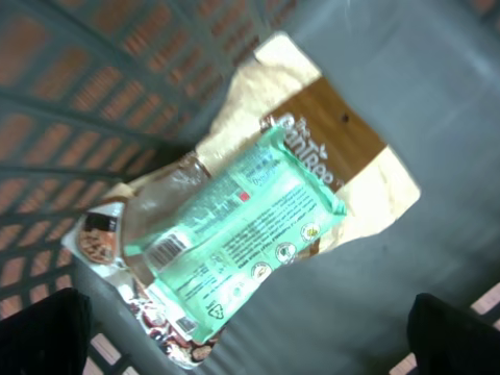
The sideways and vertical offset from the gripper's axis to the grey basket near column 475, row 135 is sixteen centimetres right and zero centimetres up.
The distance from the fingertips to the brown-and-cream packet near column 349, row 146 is sixteen centimetres.
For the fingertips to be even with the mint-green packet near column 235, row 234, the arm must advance ten centimetres.
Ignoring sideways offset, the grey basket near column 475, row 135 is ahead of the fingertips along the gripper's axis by sixteen centimetres.
